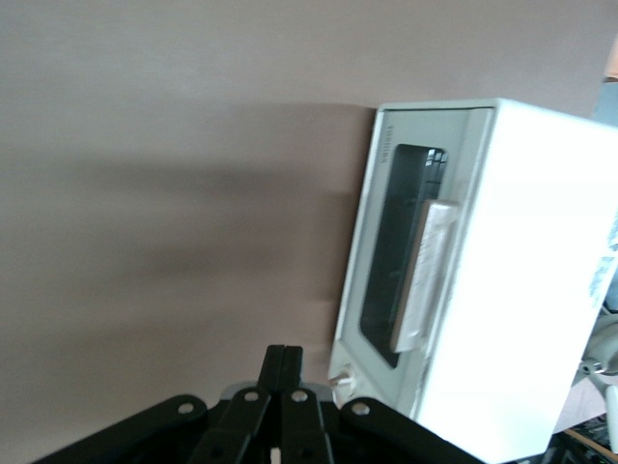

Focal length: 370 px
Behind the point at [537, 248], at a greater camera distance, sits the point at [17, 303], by 5.4cm.
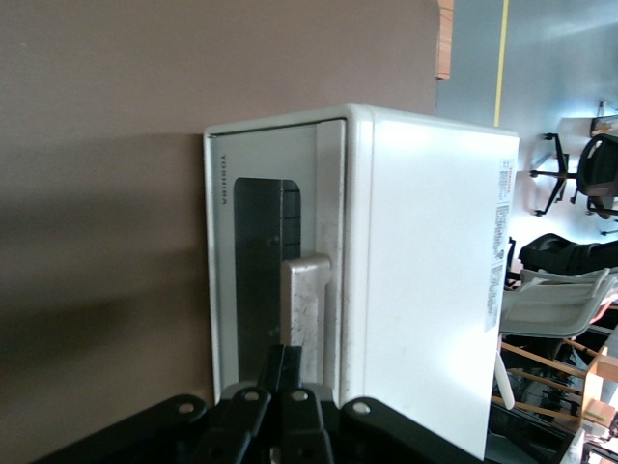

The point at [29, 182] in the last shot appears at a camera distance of 26.5cm.
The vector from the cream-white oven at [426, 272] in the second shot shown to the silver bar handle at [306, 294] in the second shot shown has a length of 9.0cm.
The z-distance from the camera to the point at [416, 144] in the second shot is 22.0cm.
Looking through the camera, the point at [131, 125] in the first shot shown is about 36.7cm away.
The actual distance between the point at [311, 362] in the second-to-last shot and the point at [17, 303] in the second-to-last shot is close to 35.3cm.
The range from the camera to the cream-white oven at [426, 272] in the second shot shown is 24.7cm.
